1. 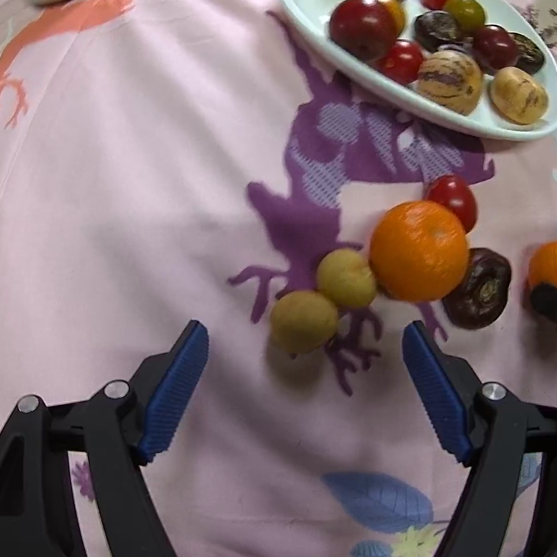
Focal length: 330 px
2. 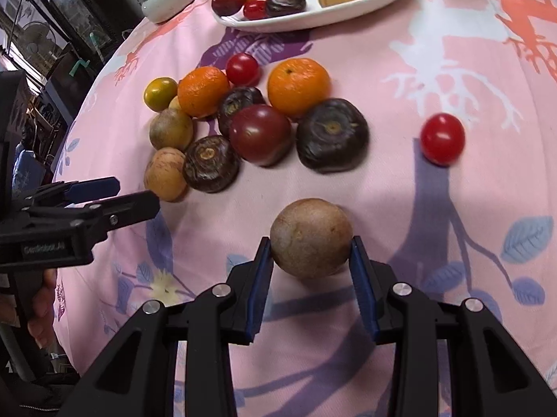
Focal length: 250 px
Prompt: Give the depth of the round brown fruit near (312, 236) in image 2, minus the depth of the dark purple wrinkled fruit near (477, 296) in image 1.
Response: -4.3 cm.

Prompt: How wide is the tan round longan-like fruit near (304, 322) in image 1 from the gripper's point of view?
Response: 2.9 cm.

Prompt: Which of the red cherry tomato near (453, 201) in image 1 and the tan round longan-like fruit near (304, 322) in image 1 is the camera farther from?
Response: The red cherry tomato.

